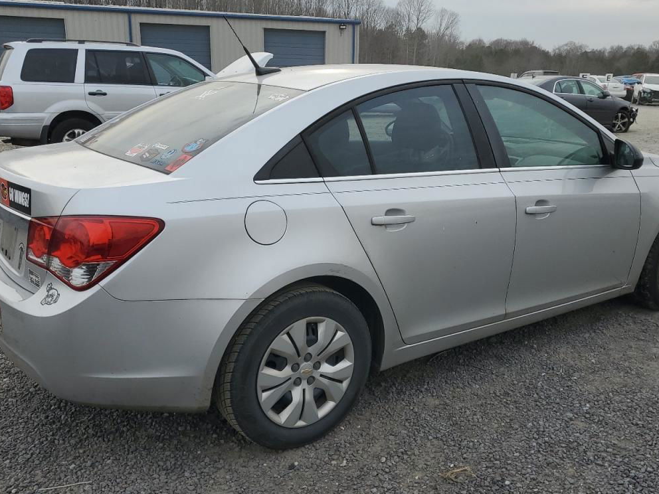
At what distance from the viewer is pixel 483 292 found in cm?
319

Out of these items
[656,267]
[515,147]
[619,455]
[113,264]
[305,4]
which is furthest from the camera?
[305,4]

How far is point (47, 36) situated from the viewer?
25.2m

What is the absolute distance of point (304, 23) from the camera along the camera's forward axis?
27032 mm

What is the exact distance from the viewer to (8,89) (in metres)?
9.28

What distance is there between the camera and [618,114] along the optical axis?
54.9 feet

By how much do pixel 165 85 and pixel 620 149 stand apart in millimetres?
8118

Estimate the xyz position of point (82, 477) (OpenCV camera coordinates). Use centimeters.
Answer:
(-97, 91, 258)

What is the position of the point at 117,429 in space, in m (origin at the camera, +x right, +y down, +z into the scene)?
(-0.94, 0.81, 2.90)

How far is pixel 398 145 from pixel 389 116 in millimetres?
143

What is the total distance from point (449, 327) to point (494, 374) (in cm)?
51

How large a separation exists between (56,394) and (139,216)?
75 cm

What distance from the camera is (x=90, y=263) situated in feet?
7.51

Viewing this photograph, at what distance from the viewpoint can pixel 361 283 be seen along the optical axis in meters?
2.72

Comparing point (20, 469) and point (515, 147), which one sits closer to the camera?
point (20, 469)

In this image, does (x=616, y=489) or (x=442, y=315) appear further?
(x=442, y=315)

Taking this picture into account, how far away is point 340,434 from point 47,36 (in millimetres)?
26408

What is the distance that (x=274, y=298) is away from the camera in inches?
99.6

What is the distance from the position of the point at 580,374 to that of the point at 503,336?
573 millimetres

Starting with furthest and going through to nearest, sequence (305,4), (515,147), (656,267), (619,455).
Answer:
(305,4) > (656,267) > (515,147) > (619,455)

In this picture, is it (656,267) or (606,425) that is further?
(656,267)

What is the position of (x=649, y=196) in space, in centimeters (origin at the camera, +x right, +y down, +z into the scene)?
(199, -31, 385)

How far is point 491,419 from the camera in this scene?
9.81 ft
